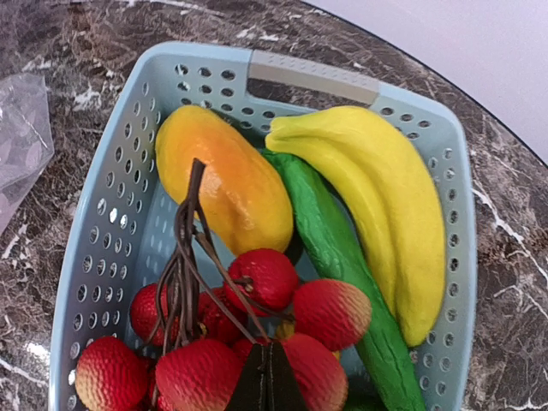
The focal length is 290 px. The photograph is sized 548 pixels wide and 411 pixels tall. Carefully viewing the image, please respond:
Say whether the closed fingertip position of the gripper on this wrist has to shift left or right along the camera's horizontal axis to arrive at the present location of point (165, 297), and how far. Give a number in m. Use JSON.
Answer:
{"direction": "left", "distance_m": 0.050}

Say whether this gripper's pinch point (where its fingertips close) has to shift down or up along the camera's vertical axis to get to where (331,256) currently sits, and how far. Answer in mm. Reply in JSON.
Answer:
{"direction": "up", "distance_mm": 22}

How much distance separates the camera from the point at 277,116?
195 mm

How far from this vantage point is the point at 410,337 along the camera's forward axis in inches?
5.81

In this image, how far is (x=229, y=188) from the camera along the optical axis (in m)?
0.165

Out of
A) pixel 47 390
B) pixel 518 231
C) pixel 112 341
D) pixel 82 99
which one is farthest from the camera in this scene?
pixel 518 231

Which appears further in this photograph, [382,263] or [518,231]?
[518,231]

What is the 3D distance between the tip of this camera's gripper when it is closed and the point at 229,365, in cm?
1.6

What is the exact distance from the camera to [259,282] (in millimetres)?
138

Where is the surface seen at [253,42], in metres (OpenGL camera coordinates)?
(-0.013, 0.166, -0.266)

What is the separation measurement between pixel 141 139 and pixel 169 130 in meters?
0.018

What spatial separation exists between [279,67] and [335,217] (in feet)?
0.323

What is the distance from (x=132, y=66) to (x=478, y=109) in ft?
1.316

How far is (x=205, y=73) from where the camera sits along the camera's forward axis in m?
0.167

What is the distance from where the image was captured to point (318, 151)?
18.8 centimetres

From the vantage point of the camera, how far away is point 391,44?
0.319 metres

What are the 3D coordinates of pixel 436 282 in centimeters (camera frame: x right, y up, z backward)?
(10.0, -4.5, -14.8)

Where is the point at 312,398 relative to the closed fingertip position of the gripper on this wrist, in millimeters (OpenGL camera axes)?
(16, -15, 7)

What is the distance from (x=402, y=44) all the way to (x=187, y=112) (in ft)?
0.990

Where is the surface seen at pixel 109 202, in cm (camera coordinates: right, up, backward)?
(-8.3, 0.2, -14.0)

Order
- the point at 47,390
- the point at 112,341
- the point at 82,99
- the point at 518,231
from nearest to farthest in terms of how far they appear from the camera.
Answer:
the point at 112,341
the point at 47,390
the point at 82,99
the point at 518,231

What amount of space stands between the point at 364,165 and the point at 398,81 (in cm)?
17.3

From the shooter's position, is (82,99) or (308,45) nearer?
(82,99)

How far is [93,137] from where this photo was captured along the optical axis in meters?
0.216

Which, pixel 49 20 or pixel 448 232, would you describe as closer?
pixel 448 232

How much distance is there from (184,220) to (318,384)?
0.287 feet

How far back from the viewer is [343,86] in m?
0.159
